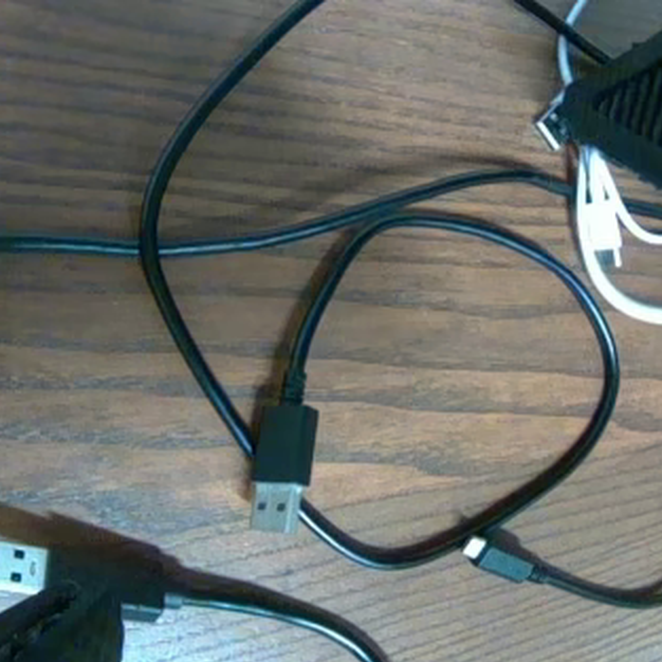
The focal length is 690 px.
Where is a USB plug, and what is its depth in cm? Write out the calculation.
Pixel: (282, 457)
Endpoints: (274, 532), (290, 404)
Size in pixels = sqrt((290 - 274)^2 + (532 - 404)^2) = 129 px
Real size ≈ 3.5 cm
Distance from the camera = focal length * real size / size in pixels = 690 * 3.5 / 129 = 18.7 cm
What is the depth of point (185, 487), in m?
0.18
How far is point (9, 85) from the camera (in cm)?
16.4
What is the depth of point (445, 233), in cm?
22.5
